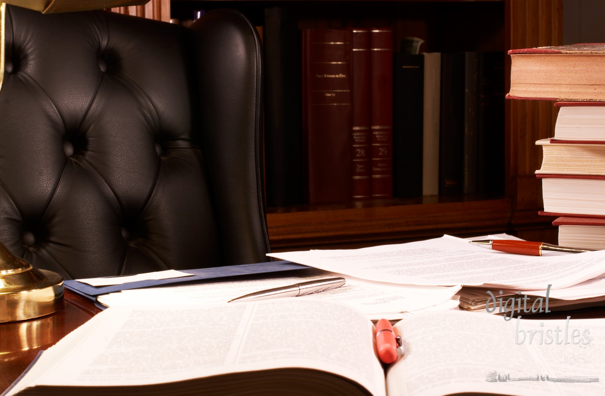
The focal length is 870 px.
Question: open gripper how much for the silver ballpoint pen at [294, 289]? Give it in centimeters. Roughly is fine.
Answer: Around 1 centimeter.

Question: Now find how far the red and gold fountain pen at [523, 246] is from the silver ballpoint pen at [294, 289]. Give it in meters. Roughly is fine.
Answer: Around 0.28 meters.

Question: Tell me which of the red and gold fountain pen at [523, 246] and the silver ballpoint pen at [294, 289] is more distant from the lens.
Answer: The red and gold fountain pen.

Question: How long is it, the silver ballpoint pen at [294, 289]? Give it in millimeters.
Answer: Around 109 millimeters.

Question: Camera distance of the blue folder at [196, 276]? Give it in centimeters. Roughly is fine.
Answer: Around 84 centimeters.

